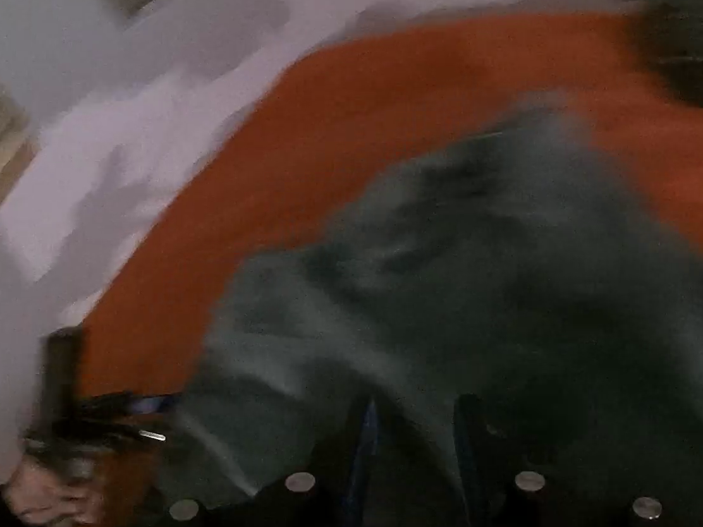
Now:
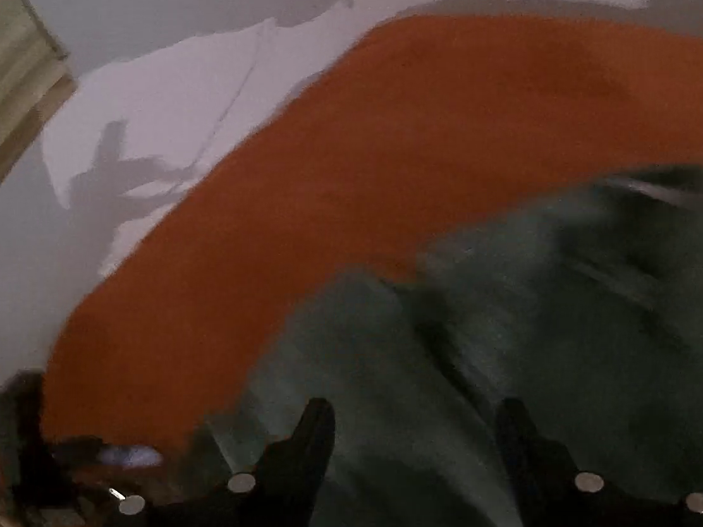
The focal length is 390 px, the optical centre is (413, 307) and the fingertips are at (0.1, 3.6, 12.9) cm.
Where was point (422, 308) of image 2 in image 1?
[323, 263]
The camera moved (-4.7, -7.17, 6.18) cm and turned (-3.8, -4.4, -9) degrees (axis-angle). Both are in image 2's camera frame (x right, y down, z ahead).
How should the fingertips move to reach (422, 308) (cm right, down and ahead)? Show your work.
In image 1: (323, 263)
Lens distortion: small
With the camera's turn undone = (323, 263) rotated by (3.8, 4.4, 9) degrees = (363, 226)
Parallax in y = 226 - 308 = -82 px
Pixels from centre = 226 - 307 = -81 px
Depth = (focal length * move down - pixels from centre * move ahead) / parallax = (390 * (-7.17) - (-81) * 6.18) / (-82) = (-2796.3 - (-500.58)) / (-82) = -2295.72 / (-82) = 28.0 cm
Right of the camera = (x - centre x) * depth / focal length = (422 - 413) * 28.0 / 390 = 0.6 cm
Down from the camera = (y - centre y) * depth / focal length = (308 - 307) * 28.0 / 390 = 0.1 cm
From the fingertips = (right, down, depth) - fingertips = (0.6, 0.1, 28.0) - (0.1, 3.6, 12.9) = (0.5, -3.5, 15.1) cm
Would the fingertips close on that exact spot? no
